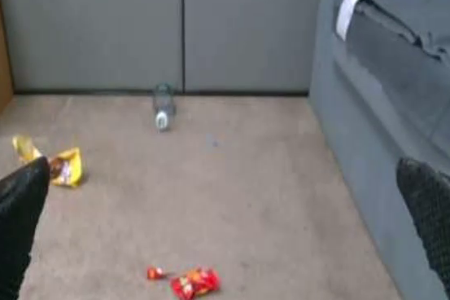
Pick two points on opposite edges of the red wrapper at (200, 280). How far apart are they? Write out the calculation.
Real span ≈ 7.4 cm
Opposite edges: (175, 292), (215, 274)
Span in pixels = √((215 - 175)² + (292 - 274)²) = 44 px
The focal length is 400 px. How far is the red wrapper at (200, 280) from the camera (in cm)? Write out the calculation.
Depth = focal length · real span / span in pixels = 400 · 7.4 / 44 = 67.3 cm
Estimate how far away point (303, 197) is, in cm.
90.1
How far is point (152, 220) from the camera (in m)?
0.840
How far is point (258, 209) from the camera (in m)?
0.870
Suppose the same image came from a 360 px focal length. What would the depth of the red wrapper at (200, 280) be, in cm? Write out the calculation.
Depth = focal length · real span / span in pixels = 360 · 7.4 / 44 = 60.5 cm
